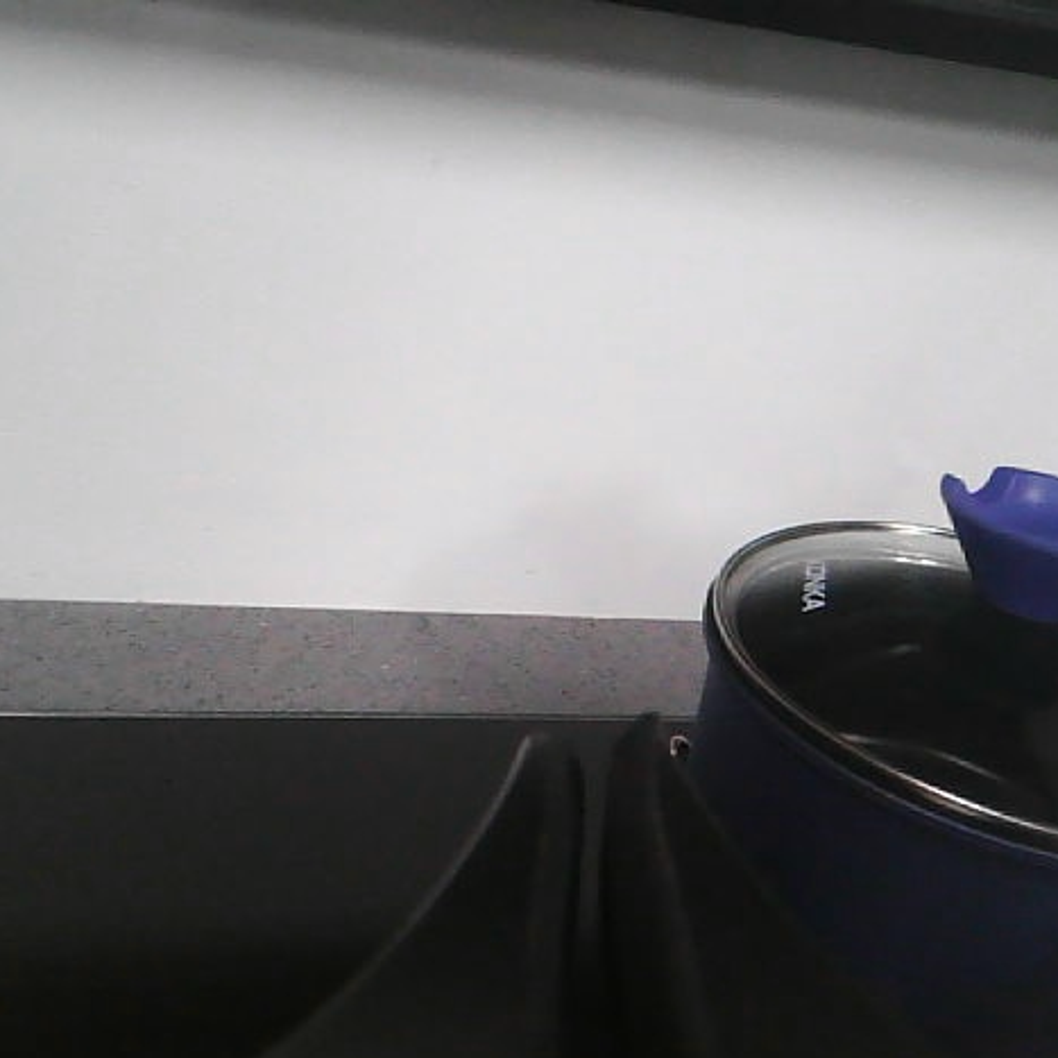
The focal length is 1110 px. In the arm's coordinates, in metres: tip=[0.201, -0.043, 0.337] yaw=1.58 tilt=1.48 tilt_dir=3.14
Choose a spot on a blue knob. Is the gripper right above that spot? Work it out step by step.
Blue knob: at (1047, 542)
Spot straight below the gripper: below the picture
Gap right in the picture ≈ 0.121 m
Gap up in the picture ≈ 0.157 m
Picture right, in the arm's axes = (cos(yaw), sin(yaw)) = (cos(1.58), sin(1.58)) = (-0.009, 1.000)
Picture up, in the arm's axes = (-sin(yaw), cos(yaw)) = (-1.000, -0.009)
Move = gap right * picture right + gap up * picture up = 0.121 * (-0.009, 1.000) + 0.157 * (-1.000, -0.009) = (-0.158, 0.120) m
Target = tip + move = (0.201, -0.043) + (-0.158, 0.120) = (0.043, 0.077) m
Length of the move = sqrt((-0.158)^2 + 0.120^2) = 0.198 m
Lined up (within 0.02 m)? 0.198 >= 0.02, so no
